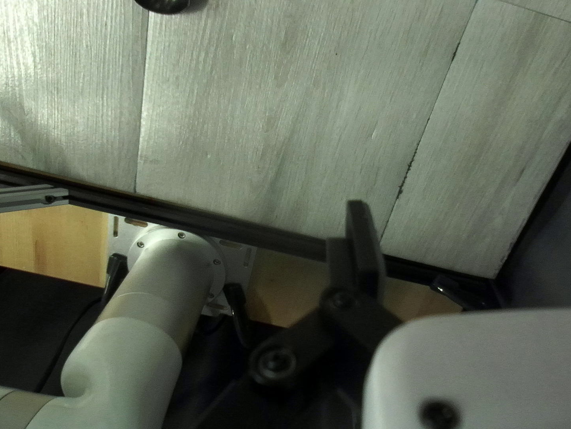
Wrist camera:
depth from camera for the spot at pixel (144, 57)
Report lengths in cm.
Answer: I'd estimate 45.3 cm.
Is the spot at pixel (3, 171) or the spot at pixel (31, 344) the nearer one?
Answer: I'd say the spot at pixel (3, 171).
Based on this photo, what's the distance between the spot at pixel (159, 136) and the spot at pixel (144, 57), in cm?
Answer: Roughly 8.5 cm in a straight line.
